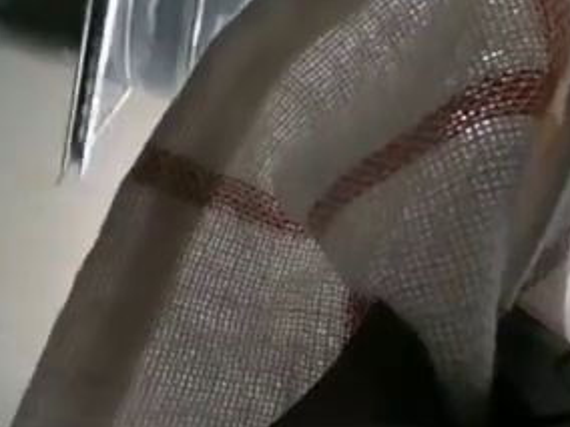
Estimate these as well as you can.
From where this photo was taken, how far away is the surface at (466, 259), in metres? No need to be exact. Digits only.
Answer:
0.09
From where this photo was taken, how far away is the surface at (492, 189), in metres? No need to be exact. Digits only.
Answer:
0.09
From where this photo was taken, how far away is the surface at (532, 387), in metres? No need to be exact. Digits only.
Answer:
0.06
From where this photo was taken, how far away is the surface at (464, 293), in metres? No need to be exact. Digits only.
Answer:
0.09
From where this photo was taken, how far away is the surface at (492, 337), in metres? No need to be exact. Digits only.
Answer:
0.08
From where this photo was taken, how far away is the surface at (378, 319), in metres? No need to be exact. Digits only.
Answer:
0.08
